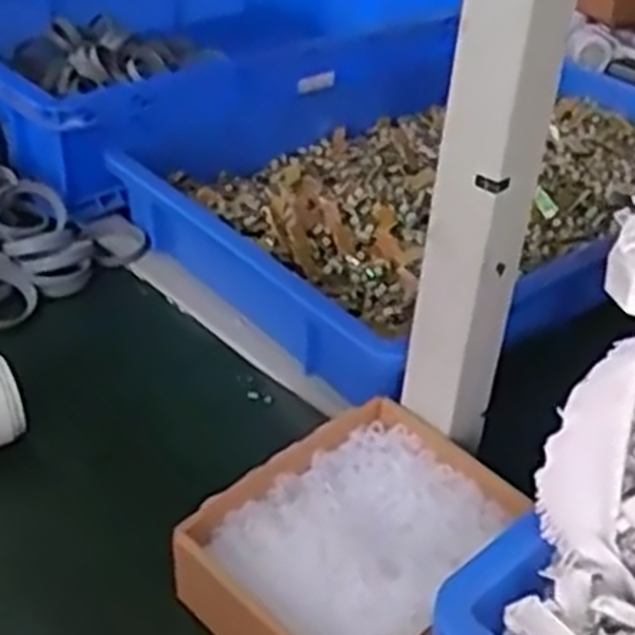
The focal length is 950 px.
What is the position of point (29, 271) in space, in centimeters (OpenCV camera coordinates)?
(-22.9, -3.7, 75.8)

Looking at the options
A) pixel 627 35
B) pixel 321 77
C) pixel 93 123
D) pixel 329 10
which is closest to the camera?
pixel 93 123

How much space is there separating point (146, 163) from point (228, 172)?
83mm

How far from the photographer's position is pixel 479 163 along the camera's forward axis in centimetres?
47.7

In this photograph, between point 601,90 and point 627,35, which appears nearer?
point 601,90

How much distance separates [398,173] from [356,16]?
24.1cm

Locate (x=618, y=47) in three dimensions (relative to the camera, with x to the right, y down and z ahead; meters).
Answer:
(0.415, -0.372, 1.273)

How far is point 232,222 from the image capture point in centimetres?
77.7

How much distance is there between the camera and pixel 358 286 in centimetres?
76.5

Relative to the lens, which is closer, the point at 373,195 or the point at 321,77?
the point at 373,195

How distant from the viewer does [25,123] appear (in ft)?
2.710

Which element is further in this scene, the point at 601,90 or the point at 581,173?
the point at 601,90

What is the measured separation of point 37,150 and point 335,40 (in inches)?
13.19

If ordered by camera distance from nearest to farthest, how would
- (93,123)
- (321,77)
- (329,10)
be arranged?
1. (93,123)
2. (321,77)
3. (329,10)

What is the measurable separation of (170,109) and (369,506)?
442mm

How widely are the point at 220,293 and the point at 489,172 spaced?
32.9cm

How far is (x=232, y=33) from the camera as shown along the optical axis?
3.964 feet

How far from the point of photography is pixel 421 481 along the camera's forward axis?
572 mm

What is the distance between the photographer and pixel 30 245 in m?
0.800

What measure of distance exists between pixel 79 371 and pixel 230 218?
0.585 ft

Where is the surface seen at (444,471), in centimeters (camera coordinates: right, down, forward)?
(7.6, 9.2, 57.3)

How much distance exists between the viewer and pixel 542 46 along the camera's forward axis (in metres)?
0.448

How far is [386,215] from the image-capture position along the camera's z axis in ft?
2.749
